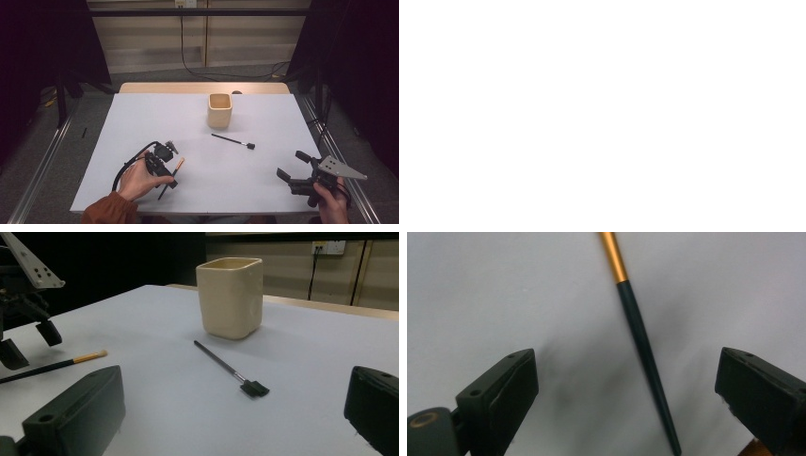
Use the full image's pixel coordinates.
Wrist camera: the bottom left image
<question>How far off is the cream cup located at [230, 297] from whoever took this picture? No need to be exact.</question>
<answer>~32 cm</answer>
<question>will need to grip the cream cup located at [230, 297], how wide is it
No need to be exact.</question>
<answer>~10 cm</answer>
